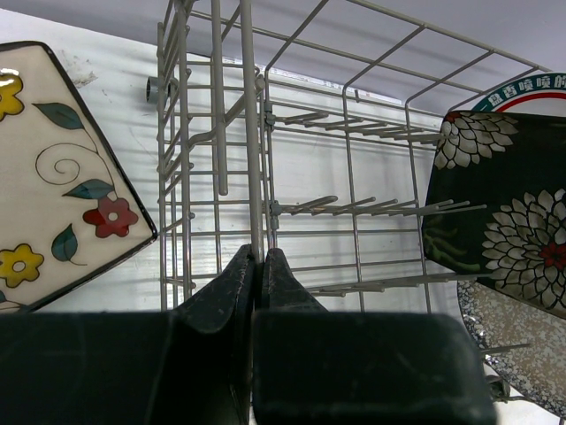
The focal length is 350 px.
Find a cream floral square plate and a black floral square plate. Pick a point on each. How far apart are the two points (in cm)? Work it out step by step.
Cream floral square plate: pixel (75, 219), depth ≈ 30.4 cm
Black floral square plate: pixel (501, 161), depth ≈ 39.5 cm
Difference in the image plane ≈ 44.1 cm
Depth difference = 39.5 - 30.4 = 9.1 cm
Total distance = √(difference in the image plane² + depth difference²) = √(44.1² + 9.1²) = 45.0 cm
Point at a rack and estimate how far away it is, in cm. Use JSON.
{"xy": [411, 133], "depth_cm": 49.1}
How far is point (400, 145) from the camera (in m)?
0.51
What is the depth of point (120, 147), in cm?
33.9
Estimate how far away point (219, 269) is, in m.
0.36
